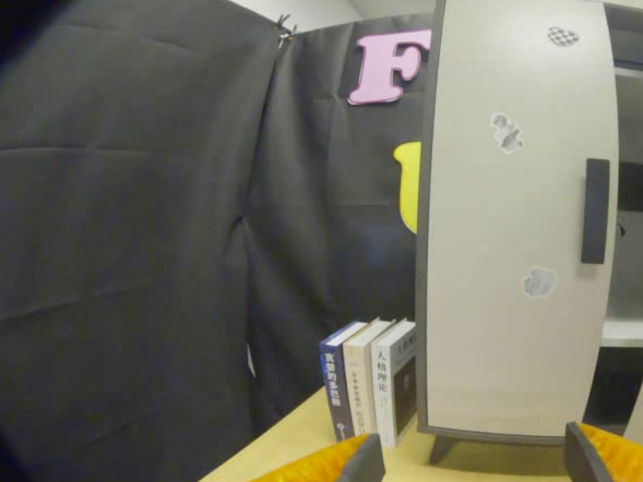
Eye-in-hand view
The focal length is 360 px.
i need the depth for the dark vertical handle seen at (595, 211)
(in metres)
It's about 0.309 m away.
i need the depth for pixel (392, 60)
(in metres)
It's about 0.989 m away.
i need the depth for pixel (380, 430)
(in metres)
It's about 0.603 m away.
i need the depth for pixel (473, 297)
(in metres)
It's about 0.432 m away.
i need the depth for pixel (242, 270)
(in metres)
It's about 1.097 m away.
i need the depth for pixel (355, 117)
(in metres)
It's about 1.036 m away.
